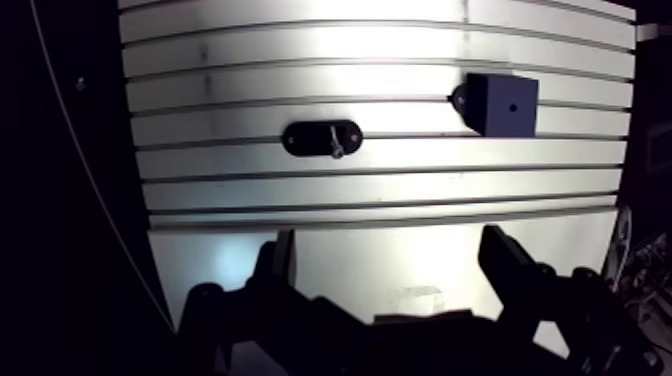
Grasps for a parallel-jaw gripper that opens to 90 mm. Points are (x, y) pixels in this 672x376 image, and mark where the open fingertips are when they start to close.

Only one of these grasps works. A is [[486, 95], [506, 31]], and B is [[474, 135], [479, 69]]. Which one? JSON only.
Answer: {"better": "B", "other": "finger_hits_object"}

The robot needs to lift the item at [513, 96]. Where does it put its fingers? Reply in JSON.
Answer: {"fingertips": [[473, 134], [496, 69]]}

